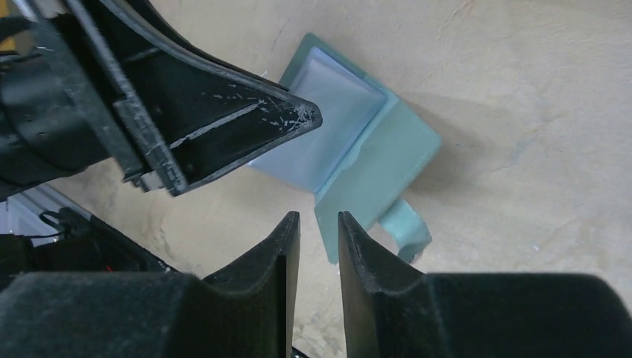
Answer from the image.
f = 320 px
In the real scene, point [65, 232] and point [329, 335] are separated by 43.0 centimeters, point to point.
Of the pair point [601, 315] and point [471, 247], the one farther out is point [471, 247].
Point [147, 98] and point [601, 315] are 16.3 centimeters apart.
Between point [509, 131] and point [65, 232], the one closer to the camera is point [509, 131].
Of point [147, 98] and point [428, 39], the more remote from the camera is point [428, 39].
